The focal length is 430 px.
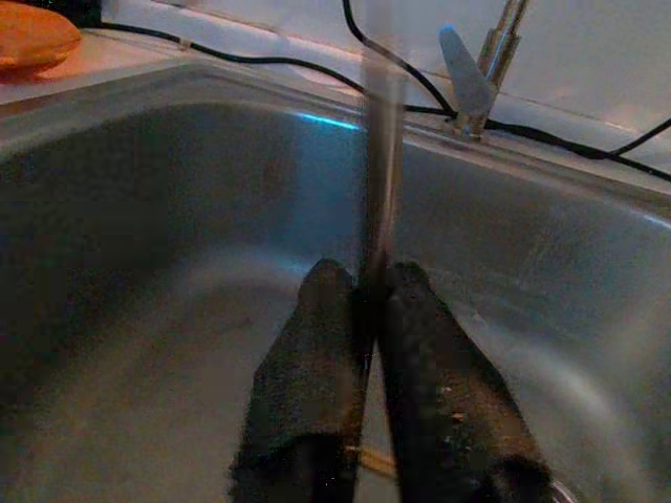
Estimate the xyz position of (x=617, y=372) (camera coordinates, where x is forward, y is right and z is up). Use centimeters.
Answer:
(34.4, 23.4, -10.5)

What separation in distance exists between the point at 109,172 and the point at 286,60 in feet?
0.751

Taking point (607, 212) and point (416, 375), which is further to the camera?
point (607, 212)

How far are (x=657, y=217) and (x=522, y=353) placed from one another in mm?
158

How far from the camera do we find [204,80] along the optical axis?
354 mm

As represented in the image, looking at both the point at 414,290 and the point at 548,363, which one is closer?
the point at 414,290

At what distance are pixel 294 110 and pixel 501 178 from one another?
0.181 m

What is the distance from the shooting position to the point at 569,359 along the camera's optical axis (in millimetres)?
370

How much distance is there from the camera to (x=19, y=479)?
0.236 meters

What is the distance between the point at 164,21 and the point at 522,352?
48.1 cm

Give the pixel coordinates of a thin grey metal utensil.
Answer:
(380, 158)

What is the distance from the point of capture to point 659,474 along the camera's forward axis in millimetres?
299

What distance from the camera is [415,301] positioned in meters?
0.078

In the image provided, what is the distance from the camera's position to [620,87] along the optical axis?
381 millimetres

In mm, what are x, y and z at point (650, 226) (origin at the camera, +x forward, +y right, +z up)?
(320, 243, 15)

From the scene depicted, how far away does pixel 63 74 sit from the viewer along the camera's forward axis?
0.967 feet

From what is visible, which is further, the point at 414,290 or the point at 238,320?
the point at 238,320

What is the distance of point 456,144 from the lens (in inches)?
13.94
